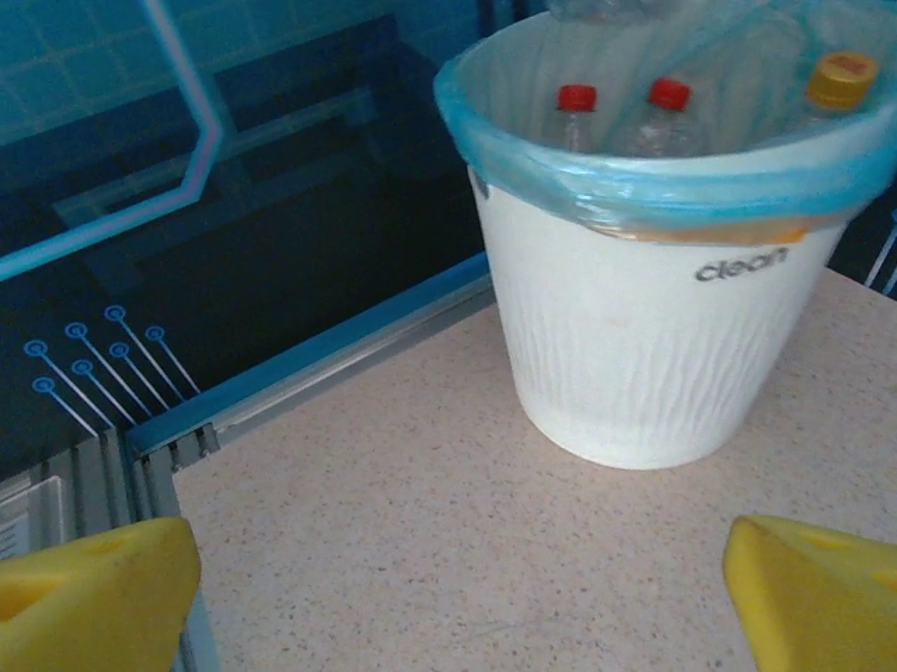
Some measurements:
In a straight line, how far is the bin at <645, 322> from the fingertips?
0.266 m
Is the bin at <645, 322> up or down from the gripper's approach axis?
down
